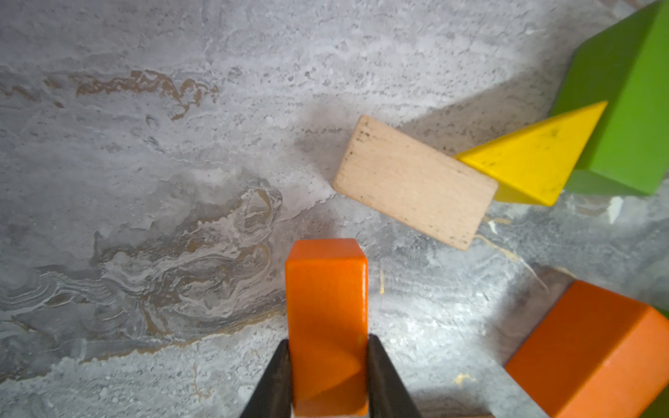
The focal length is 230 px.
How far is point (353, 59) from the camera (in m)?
0.11
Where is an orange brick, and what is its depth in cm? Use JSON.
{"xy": [326, 264], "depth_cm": 8.1}
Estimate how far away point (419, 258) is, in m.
0.12
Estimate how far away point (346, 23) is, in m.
0.11
